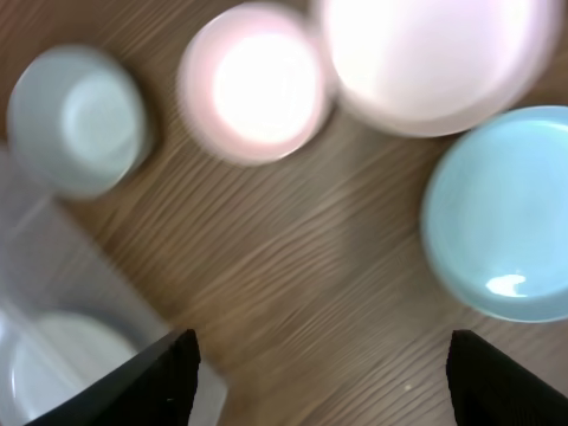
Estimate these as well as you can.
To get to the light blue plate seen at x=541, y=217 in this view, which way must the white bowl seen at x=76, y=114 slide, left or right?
Right.
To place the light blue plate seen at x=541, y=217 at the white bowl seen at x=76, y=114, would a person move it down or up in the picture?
Up.
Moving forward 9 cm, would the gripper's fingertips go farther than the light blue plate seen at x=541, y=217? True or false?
False.
